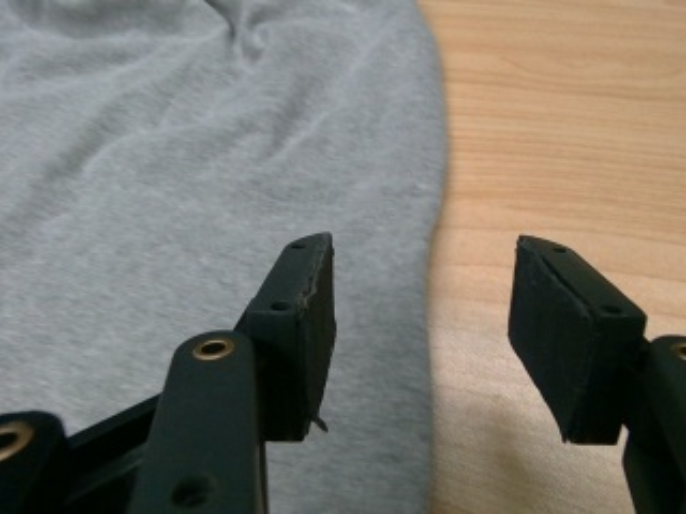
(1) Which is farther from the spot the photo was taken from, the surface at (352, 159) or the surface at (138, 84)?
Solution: the surface at (138, 84)
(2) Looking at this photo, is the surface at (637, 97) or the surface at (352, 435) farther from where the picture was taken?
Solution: the surface at (637, 97)
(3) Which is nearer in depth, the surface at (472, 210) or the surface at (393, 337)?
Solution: the surface at (393, 337)
